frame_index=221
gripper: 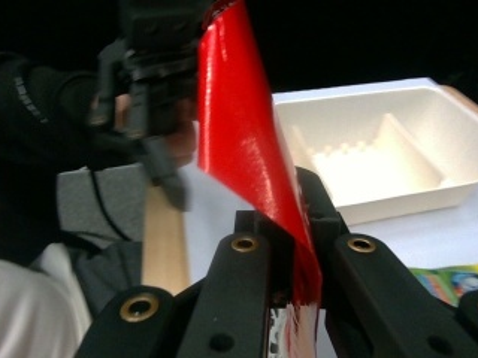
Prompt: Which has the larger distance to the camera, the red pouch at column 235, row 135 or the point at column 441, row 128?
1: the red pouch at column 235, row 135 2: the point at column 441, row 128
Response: 2

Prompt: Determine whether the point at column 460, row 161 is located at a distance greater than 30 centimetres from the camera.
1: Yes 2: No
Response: 1

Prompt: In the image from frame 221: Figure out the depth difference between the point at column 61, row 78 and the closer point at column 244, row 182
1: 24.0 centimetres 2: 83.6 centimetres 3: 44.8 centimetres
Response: 1

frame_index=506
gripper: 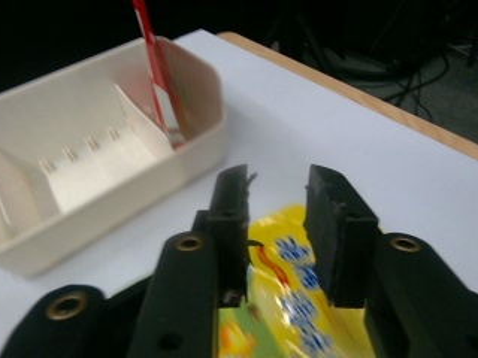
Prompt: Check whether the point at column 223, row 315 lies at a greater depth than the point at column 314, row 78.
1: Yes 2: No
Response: 2

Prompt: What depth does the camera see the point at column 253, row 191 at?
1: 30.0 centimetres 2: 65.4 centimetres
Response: 1

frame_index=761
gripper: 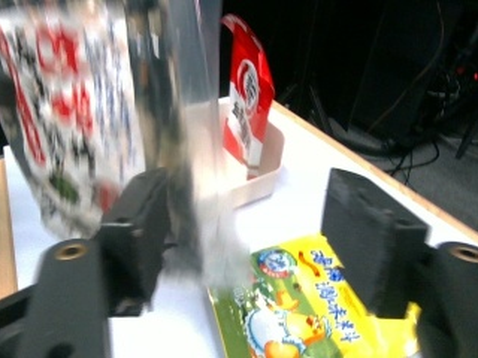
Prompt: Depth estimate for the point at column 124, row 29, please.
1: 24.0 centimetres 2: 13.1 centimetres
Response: 2

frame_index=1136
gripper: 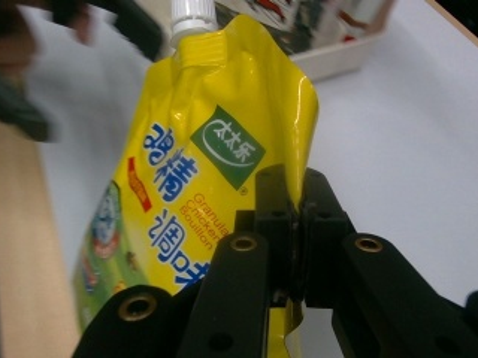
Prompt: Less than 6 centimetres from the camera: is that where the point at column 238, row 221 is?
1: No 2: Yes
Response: 1

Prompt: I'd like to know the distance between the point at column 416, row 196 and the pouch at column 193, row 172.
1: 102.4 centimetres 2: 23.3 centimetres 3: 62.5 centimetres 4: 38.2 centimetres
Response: 2

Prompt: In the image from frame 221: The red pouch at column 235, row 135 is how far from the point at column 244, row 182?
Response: 1.2 centimetres

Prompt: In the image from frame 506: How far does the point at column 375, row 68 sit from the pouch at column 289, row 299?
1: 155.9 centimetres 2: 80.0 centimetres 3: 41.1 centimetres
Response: 1

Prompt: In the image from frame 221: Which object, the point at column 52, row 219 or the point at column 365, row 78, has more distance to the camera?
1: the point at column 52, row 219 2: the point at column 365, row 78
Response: 2

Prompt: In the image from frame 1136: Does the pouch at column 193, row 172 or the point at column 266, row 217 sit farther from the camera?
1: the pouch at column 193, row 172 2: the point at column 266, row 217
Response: 1

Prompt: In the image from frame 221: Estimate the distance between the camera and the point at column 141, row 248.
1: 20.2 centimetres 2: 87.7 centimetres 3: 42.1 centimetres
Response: 3

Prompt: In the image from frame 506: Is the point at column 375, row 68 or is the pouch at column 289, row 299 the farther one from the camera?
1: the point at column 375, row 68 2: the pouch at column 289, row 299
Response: 1

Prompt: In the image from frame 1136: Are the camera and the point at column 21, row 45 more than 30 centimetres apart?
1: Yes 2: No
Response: 2

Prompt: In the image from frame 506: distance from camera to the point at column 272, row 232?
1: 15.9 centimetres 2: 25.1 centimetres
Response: 2

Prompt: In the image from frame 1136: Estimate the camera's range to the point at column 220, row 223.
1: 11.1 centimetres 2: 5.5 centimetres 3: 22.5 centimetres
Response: 1

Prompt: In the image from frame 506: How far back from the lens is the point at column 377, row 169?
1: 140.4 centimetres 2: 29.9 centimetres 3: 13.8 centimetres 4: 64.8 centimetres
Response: 2

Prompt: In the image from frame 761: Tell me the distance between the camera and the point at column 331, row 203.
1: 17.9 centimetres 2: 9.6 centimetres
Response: 2

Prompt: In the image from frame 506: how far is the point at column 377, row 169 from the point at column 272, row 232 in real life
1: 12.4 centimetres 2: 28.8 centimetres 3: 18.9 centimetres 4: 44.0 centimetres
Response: 1

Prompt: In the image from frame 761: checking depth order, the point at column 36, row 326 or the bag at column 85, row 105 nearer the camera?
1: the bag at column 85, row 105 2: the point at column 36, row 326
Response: 2

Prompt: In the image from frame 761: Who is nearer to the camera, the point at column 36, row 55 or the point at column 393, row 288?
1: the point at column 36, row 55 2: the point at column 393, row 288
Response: 2

